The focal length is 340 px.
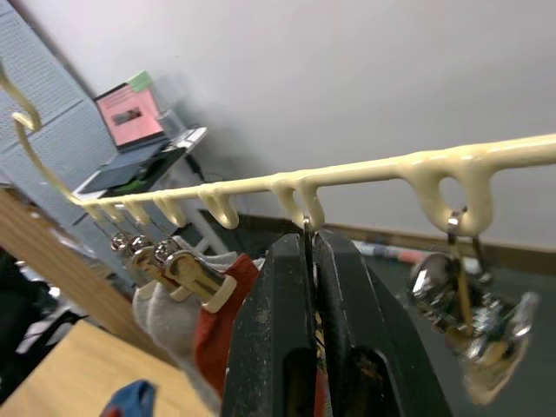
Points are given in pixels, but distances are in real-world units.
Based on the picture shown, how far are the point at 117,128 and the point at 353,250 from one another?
1.418 meters

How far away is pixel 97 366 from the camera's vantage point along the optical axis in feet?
1.551

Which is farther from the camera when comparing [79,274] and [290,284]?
[79,274]

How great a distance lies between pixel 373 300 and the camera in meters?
0.068

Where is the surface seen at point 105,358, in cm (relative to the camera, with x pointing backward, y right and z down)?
(-47.8, -24.7, 21.6)

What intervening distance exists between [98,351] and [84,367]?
0.026m

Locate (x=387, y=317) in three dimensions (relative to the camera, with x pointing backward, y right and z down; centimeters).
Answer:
(-6.5, 2.1, 2.1)

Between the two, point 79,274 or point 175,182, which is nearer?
point 79,274

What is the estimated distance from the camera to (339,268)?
7.6 centimetres

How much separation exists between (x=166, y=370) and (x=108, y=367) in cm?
11.3

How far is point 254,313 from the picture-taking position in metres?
0.067

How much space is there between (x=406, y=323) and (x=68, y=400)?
1.786ft

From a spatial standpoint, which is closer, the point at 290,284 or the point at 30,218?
the point at 290,284

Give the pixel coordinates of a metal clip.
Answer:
(307,240)

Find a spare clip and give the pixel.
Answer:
(460, 304)

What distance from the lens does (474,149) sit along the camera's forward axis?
0.070 m

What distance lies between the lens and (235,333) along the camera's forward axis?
65 mm

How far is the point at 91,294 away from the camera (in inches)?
18.99

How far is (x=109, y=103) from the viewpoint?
4.193 feet
